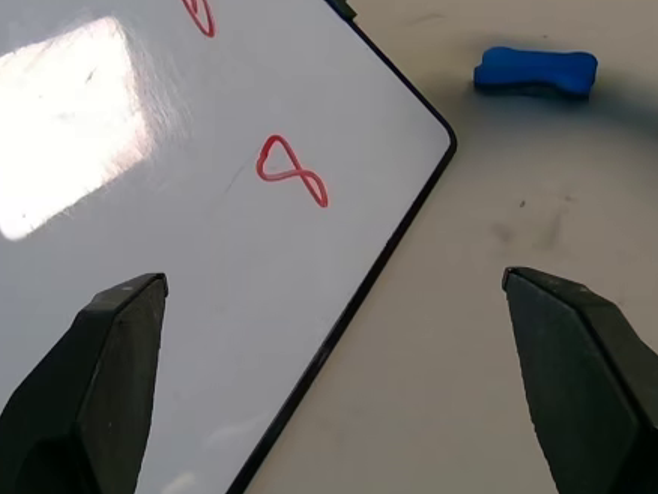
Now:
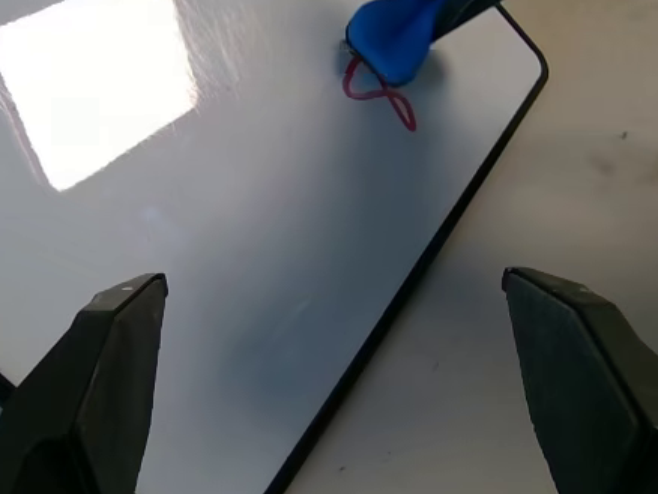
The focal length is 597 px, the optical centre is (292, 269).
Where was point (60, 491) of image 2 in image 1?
on the gripper
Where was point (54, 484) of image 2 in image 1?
on the gripper
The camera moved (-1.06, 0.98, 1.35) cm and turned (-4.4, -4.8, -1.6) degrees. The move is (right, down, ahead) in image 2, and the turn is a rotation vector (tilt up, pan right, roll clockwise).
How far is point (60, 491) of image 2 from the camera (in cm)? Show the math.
Same point in image 1: it moves with the camera, so can't triangulate
Estimated depth ≈ 7.7 cm
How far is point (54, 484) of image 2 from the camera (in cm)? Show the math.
Same point in image 1: it moves with the camera, so can't triangulate
Estimated depth ≈ 7.6 cm
